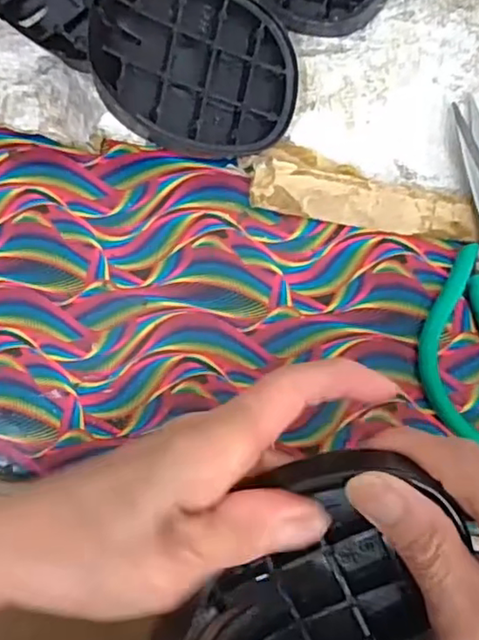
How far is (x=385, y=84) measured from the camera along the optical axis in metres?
0.351

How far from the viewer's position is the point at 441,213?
0.343m

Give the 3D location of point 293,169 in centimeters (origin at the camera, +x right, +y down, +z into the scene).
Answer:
(2.9, -8.2, 33.2)

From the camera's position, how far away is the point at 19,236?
33.0 centimetres

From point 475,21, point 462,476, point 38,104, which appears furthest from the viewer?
point 475,21

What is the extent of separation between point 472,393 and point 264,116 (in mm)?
187

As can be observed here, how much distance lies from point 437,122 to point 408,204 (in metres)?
0.056

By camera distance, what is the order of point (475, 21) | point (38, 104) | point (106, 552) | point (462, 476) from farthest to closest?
1. point (475, 21)
2. point (38, 104)
3. point (462, 476)
4. point (106, 552)

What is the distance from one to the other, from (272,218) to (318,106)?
73 millimetres

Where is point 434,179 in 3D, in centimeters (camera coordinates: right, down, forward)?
(11.1, -8.0, 35.1)

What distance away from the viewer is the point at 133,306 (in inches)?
12.87

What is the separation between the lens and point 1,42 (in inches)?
13.16

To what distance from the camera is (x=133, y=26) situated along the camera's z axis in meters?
0.312

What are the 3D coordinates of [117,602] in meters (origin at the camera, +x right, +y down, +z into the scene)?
(-0.037, 0.086, 0.183)

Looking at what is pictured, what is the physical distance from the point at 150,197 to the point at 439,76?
0.592 ft

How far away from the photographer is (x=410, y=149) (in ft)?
1.154

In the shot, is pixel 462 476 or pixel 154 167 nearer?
pixel 462 476

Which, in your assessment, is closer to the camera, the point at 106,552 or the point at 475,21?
the point at 106,552

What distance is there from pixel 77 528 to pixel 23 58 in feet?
0.868

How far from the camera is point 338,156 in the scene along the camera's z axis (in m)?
0.348

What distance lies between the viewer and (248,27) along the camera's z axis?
32.9 centimetres

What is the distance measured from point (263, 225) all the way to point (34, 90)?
14.5 cm

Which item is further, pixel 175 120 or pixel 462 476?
pixel 175 120
